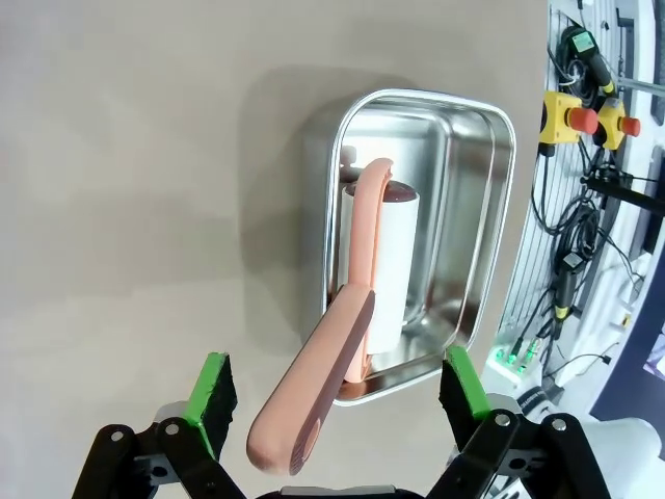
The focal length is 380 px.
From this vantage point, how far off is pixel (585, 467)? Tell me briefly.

In this image, the depth of pixel (585, 467) is roughly 6.9 cm.

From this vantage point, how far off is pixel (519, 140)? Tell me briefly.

In this image, the depth of pixel (519, 140) is roughly 28.8 cm.

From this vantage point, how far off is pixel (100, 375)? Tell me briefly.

In this image, the depth of pixel (100, 375) is roughly 19.8 cm.

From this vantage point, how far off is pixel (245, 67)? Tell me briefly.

In this image, the depth of pixel (245, 67) is roughly 17.5 cm.

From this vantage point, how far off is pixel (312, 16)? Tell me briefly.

In this image, the depth of pixel (312, 16) is roughly 17.7 cm.

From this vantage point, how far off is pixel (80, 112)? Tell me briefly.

In this image, the depth of pixel (80, 112) is roughly 14.5 cm.

